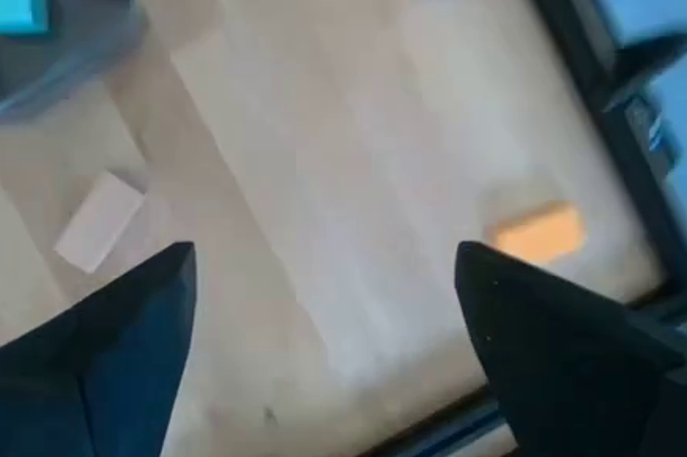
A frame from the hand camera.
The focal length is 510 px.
The gap between the jaw tips and the tan wood-coloured block @ (101, 219) is about 26cm.
The left/right gap between the gripper fingers and the orange block @ (539, 237) measures 18cm to the right.
In this image, the depth of the orange block @ (539, 237) is roughly 35cm.
